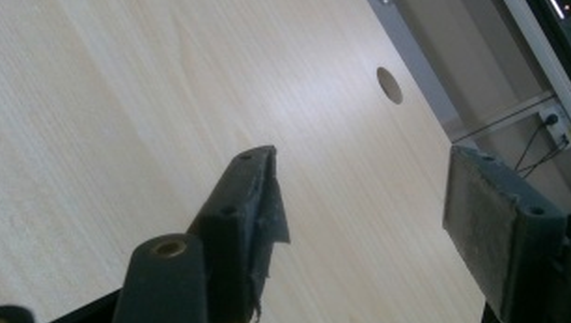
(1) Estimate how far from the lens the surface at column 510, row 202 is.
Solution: About 7.0 cm.
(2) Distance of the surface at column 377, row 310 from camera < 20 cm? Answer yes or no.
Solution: No.
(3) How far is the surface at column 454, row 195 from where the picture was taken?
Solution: About 9.4 cm.
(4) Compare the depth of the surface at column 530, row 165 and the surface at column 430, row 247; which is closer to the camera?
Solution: The surface at column 430, row 247.
